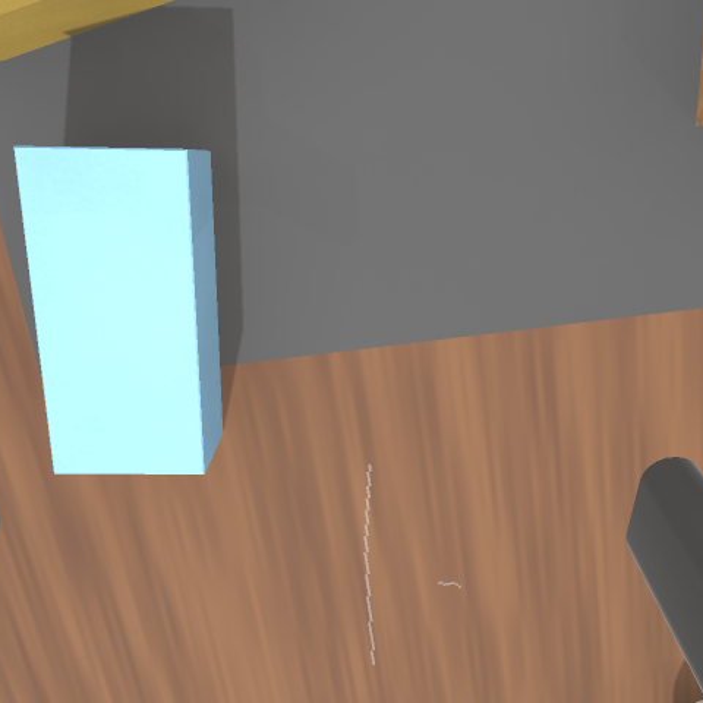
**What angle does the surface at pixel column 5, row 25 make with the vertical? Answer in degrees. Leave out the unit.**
0

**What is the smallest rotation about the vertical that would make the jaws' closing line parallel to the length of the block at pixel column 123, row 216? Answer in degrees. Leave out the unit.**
90

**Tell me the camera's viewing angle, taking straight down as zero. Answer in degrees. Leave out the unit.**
16

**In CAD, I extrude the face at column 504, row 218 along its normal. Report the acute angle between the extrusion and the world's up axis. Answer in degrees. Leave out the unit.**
0

